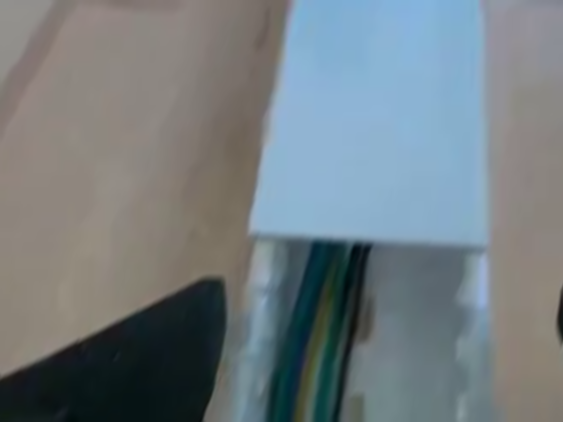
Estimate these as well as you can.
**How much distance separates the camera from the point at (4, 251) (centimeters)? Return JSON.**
{"value_cm": 18.5}

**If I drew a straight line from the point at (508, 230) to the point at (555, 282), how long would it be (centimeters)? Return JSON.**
{"value_cm": 2.0}

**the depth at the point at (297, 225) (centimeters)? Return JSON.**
{"value_cm": 11.1}

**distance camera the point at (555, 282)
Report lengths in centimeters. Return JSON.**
{"value_cm": 15.3}

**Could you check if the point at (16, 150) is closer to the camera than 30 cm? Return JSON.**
{"value": true}

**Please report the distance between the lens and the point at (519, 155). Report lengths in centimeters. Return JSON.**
{"value_cm": 17.3}

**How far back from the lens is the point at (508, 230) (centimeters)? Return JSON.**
{"value_cm": 16.2}

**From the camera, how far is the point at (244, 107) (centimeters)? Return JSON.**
{"value_cm": 19.7}

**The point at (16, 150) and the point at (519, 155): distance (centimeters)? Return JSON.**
{"value_cm": 17.1}

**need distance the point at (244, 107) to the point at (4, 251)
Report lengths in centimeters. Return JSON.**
{"value_cm": 9.0}

